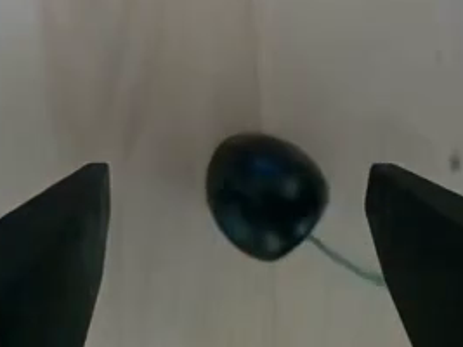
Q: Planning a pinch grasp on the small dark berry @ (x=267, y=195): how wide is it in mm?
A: 24
